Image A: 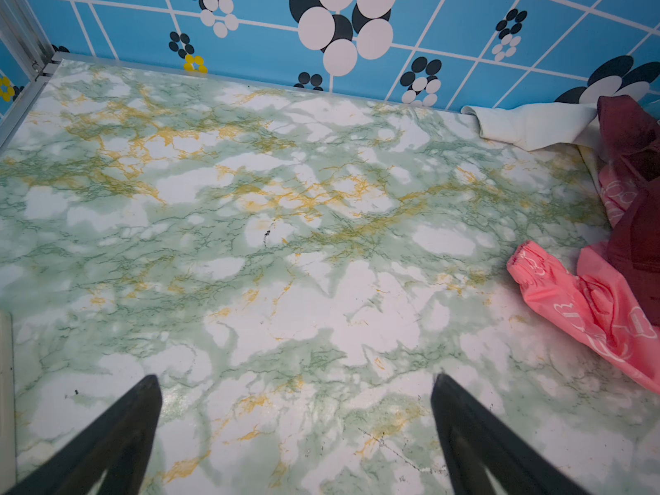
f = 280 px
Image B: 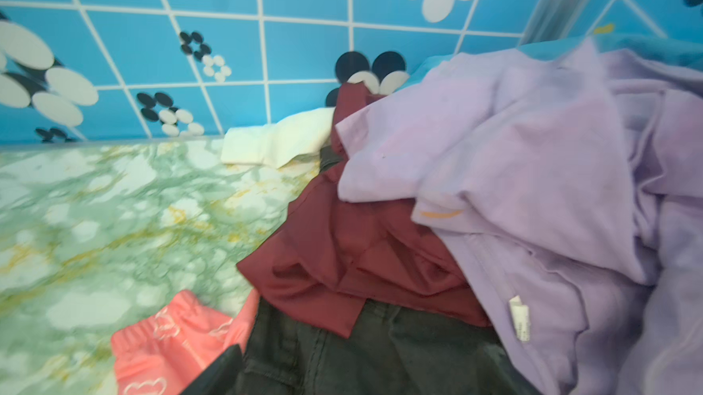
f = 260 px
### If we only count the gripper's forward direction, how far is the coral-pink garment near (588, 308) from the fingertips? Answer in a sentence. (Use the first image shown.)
The coral-pink garment near (588, 308) lies ahead of the gripper tips, along the gripper axis, by 19.2 centimeters.

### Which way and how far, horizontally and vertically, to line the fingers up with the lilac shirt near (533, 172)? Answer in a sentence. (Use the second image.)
The planar move that aligns the end effector with the lilac shirt near (533, 172) is 12.0 centimeters right and 2.7 centimeters up.

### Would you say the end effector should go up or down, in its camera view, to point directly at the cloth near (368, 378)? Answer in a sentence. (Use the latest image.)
In the gripper's camera frame, the direction toward the cloth near (368, 378) is down.

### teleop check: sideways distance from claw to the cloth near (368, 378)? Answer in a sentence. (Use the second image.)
Centering the tool tip on the cloth near (368, 378) calls for a sideways translation of 1.1 centimeters right.

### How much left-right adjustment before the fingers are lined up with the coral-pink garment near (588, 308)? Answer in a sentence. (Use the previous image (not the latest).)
The horizontal offset in the image from the tool tip to the coral-pink garment near (588, 308) is 35.9 centimeters right.

